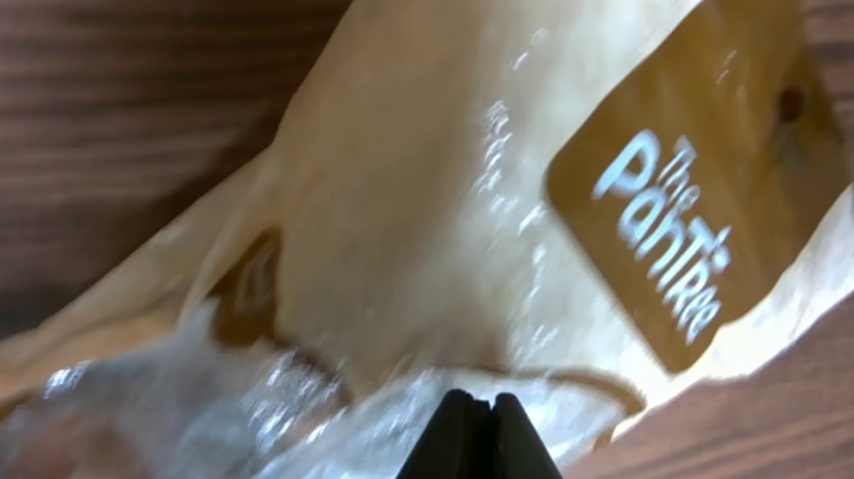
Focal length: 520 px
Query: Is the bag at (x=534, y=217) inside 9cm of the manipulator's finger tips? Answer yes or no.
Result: yes
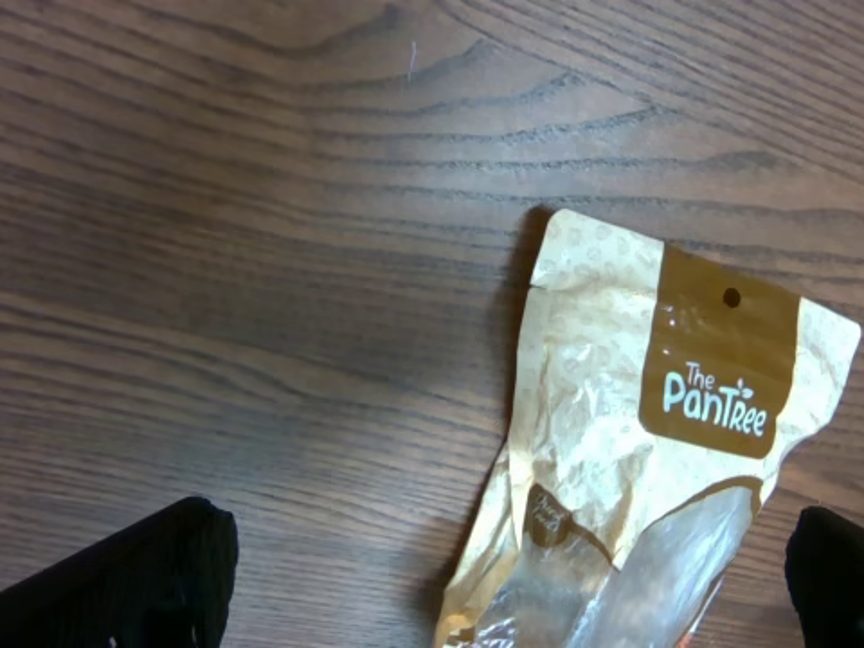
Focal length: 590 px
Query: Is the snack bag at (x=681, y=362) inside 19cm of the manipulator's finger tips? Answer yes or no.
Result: yes
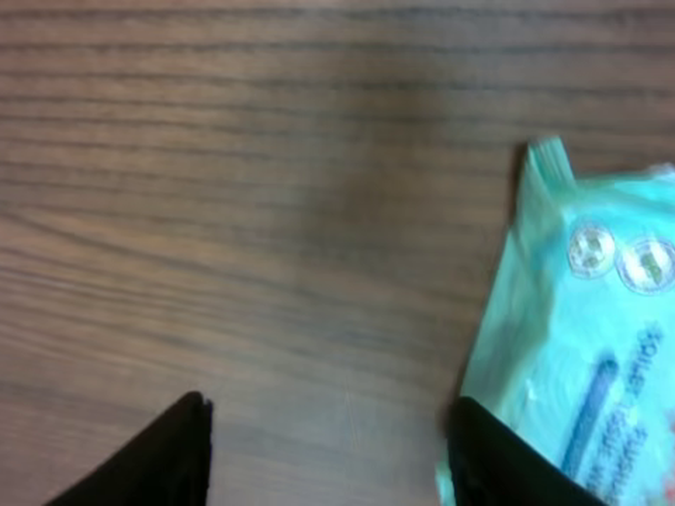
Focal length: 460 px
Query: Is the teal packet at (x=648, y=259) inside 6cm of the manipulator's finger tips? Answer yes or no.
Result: no
